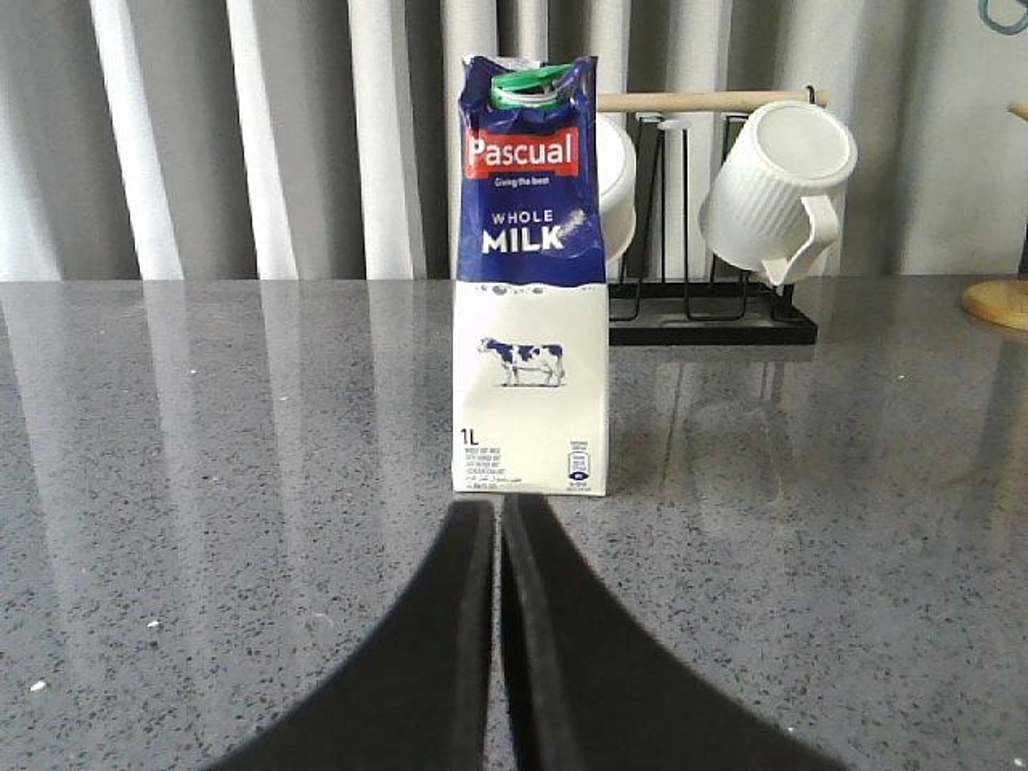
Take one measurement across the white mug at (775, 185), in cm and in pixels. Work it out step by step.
Real size: about 8.2 cm
Edge pixels: (726, 161), (835, 215)
Size in pixels = sqrt((835 - 726)^2 + (215 - 161)^2) = 122 px
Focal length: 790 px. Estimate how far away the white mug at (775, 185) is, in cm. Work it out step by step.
Distance = focal length * real size / size in pixels = 790 * 8.2 / 122 = 53.1 cm
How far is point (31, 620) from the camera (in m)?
0.311
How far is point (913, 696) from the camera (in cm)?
26.5
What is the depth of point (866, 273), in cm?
77.0
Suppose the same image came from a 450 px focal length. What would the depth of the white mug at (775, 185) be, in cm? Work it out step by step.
Distance = focal length * real size / size in pixels = 450 * 8.2 / 122 = 30.2 cm
